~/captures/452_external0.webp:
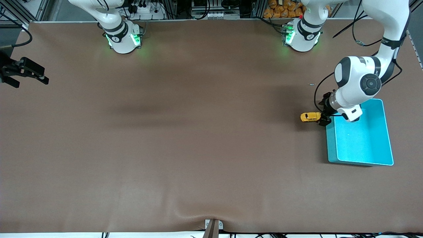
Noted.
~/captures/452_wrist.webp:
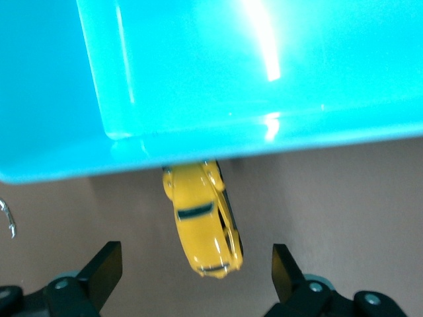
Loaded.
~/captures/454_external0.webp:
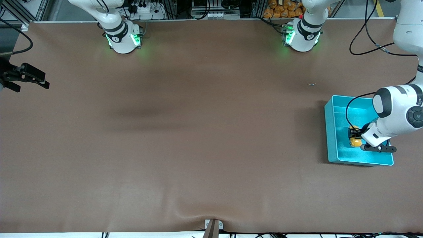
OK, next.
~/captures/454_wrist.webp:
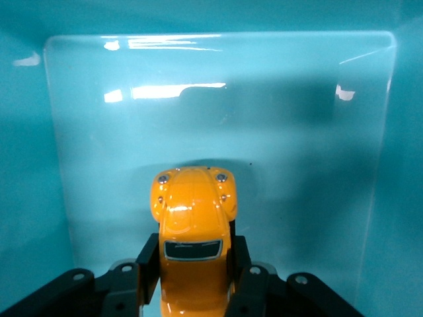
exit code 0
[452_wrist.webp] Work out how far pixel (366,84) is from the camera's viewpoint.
About 19.4 cm.
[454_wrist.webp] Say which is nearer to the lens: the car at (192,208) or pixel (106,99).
The car at (192,208) is closer to the camera.
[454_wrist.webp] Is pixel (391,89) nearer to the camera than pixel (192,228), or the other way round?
That would be pixel (192,228).
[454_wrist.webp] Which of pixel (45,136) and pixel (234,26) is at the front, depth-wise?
Pretty sure it's pixel (234,26).
